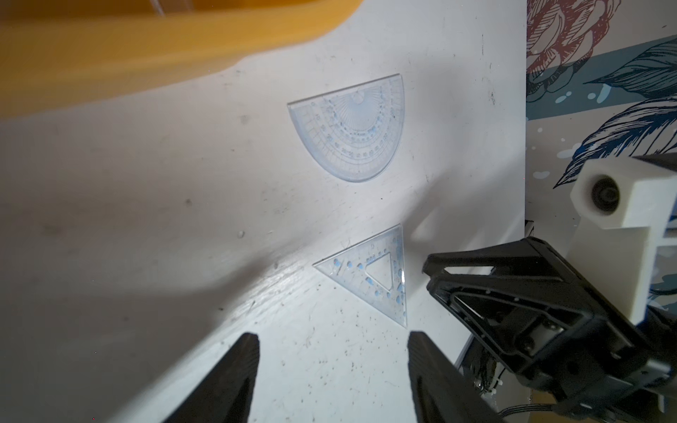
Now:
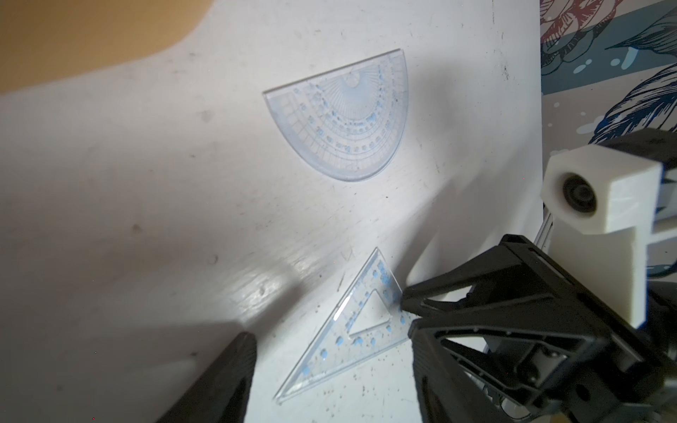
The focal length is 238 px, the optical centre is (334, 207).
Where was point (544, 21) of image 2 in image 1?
[530, 54]
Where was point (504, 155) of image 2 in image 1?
[488, 172]
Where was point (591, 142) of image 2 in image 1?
[570, 166]
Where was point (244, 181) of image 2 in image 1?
[269, 173]
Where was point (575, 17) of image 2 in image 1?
[558, 52]
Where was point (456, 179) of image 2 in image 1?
[443, 189]
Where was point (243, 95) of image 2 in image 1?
[272, 105]
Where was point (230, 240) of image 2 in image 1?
[254, 220]
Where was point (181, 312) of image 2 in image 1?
[214, 273]
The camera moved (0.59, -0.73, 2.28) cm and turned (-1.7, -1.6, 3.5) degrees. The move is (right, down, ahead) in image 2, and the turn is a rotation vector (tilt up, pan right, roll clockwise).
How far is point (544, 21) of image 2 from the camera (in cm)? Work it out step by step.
Match in image 1: (530, 54)
Lens distortion: small, but non-square pixels can throw off triangulation
Estimated depth ≈ 43.5 cm
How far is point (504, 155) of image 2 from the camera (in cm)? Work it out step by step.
Match in image 1: (488, 172)
Lens distortion: small
Corrected for the turn = (488, 172) rotated by (1.7, 1.6, -3.5) degrees = (496, 154)
Disparity in x = 496 − 504 = -8 px, too small to triangulate
Estimated depth ≈ 30.1 cm
